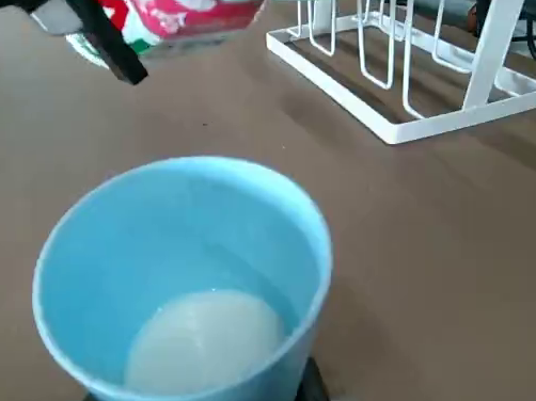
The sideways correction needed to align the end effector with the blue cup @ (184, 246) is 1.1 cm to the left.
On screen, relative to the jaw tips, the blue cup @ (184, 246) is higher.
